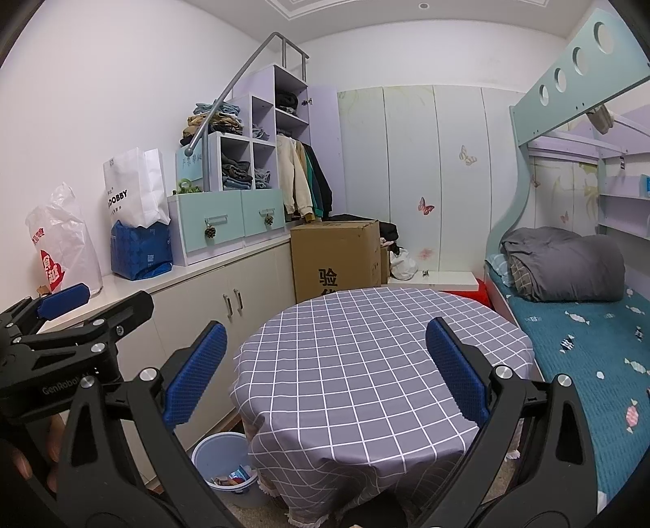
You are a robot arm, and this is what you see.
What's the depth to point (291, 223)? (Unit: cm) 162.6 cm.
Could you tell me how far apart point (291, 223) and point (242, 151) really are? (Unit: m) 0.571 m.
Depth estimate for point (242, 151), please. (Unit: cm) 126.0 cm.
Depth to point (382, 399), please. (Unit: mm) 304 mm.
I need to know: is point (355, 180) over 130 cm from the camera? Yes.
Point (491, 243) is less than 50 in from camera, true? No.
